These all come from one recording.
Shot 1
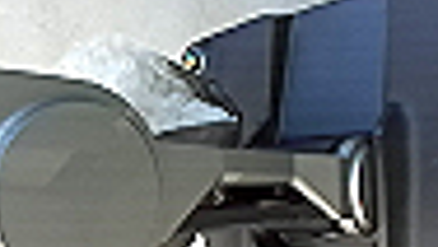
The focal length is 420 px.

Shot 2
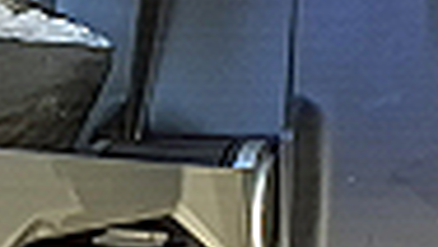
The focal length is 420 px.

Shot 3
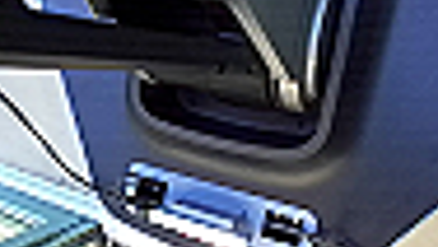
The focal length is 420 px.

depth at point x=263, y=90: 0.349 m.
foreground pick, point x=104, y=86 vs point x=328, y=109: Point x=328, y=109.
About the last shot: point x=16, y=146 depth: 1.089 m.
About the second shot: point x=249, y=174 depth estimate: 0.316 m.
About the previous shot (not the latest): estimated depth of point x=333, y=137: 0.378 m.
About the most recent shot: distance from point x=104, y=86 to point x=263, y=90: 0.235 m.
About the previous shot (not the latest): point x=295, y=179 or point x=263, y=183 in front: Point x=263, y=183.
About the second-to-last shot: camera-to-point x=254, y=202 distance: 0.316 m.
